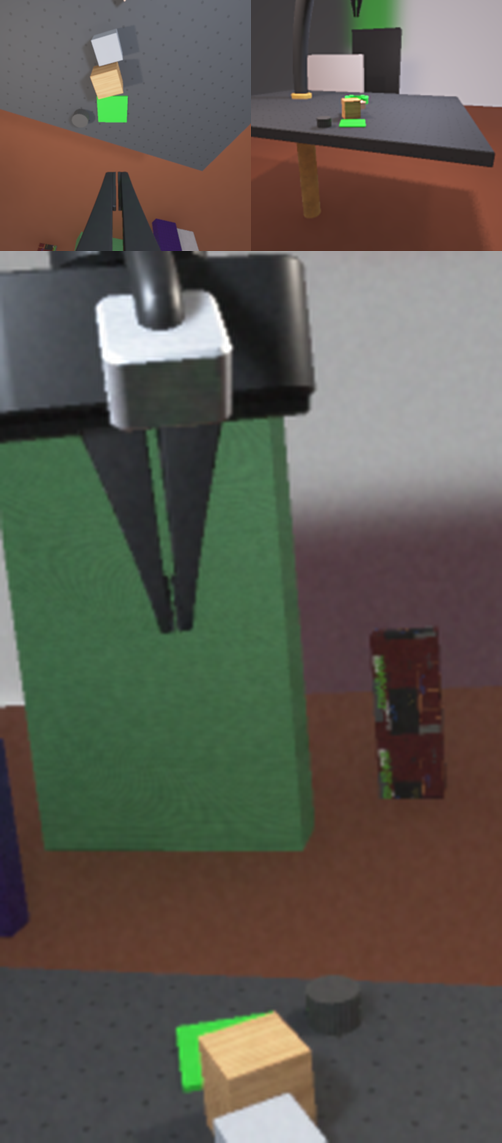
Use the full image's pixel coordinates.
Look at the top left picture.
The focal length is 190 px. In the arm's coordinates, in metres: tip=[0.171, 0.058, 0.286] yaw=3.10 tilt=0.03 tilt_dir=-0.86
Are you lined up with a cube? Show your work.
Cube: pixel (107, 47)
Where the gripper would land: (118, 56)
Offset right in the image ≈ -0.017 m
Offset up in the image ≈ 0.024 m
Image right, in the arm's axes = (cos(yaw), sin(yaw)) = (cos(3.10), sin(3.10)) = (-0.999, 0.042)
Image up, in the arm's axes = (-sin(yaw), cos(yaw)) = (-0.042, -0.999)
Move = offset right × image right + offset up × image up = -0.017 × (-0.999, 0.042) + 0.024 × (-0.042, -0.999) = (0.016, -0.025) m
New position = tip + move = (0.171, 0.058) + (0.016, -0.025) = (0.187, 0.033) m
Length of the move = √(0.016² + (-0.025)²) = 0.030 m
Lined up (within 0.02 m)? 0.030 ≥ 0.02, so no
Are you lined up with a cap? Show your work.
Cap: pixel (80, 118)
Where the gripper would land: (118, 56)
Offset right in the image ≈ -0.080 m
Offset up in the image ≈ -0.117 m
Image right, in the arm's axes = (cos(yaw), sin(yaw)) = (cos(3.10), sin(3.10)) = (-0.999, 0.042)
Image up, in the arm's axes = (-sin(yaw), cos(yaw)) = (-0.042, -0.999)
Move = offset right × image right + offset up × image up = -0.080 × (-0.999, 0.042) + (-0.117) × (-0.042, -0.999) = (0.085, 0.114) m
New position = tip + move = (0.171, 0.058) + (0.085, 0.114) = (0.256, 0.172) m
Length of the move = √(0.085² + 0.114²) = 0.142 m
Lined up (within 0.02 m)? 0.142 ≥ 0.02, so no
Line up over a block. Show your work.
Block: pixel (107, 80)
Where the gripper would land: (118, 56)
Offset right in the image ≈ -0.018 m
Offset up in the image ≈ -0.024 m
Image right, in the arm's axes = (cos(yaw), sin(yaw)) = (cos(3.10), sin(3.10)) = (-0.999, 0.042)
Image up, in the arm's axes = (-sin(yaw), cos(yaw)) = (-0.042, -0.999)
Move = offset right × image right + offset up × image up = -0.018 × (-0.999, 0.042) + (-0.024) × (-0.042, -0.999) = (0.019, 0.023) m
New position = tip + move = (0.171, 0.058) + (0.019, 0.023) = (0.190, 0.081) m
Length of the move = √(0.019² + 0.023²) = 0.030 m
Lined up to begin with (within 0.02 m)? 0.030 ≥ 0.02, so no
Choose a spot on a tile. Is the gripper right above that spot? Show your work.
Tile: pixel (112, 109)
Where the gripper would land: (118, 56)
Offset right in the image ≈ -0.014 m
Offset up in the image ≈ -0.107 m
Image right, in the arm's axes = (cos(yaw), sin(yaw)) = (cos(3.10), sin(3.10)) = (-0.999, 0.042)
Image up, in the arm's axes = (-sin(yaw), cos(yaw)) = (-0.042, -0.999)
Move = offset right × image right + offset up × image up = -0.014 × (-0.999, 0.042) + (-0.107) × (-0.042, -0.999) = (0.018, 0.106) m
New position = tip + move = (0.171, 0.058) + (0.018, 0.106) = (0.189, 0.164) m
Length of the move = √(0.018² + 0.106²) = 0.108 m
Lined up (within 0.02 m)? 0.108 ≥ 0.02, so no
